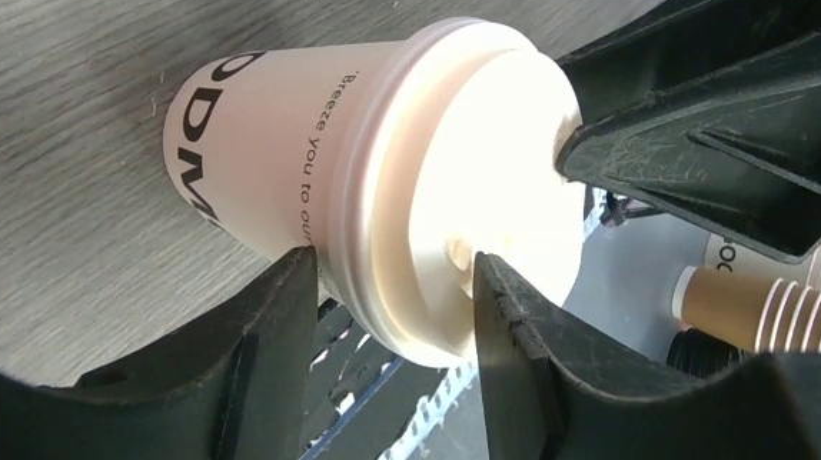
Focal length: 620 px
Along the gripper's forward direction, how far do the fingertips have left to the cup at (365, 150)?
I'd say 1.1 cm.
